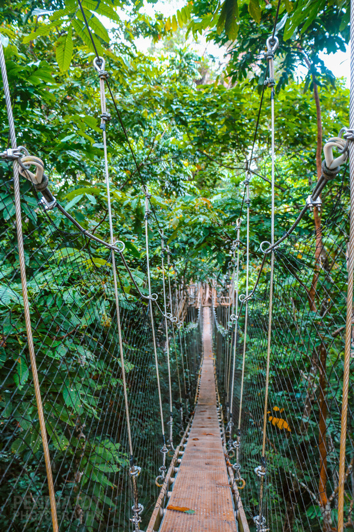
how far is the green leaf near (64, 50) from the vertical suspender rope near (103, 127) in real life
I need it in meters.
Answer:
0.32
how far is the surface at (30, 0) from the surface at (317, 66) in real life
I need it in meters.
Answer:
1.79
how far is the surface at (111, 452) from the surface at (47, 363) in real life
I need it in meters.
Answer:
0.52
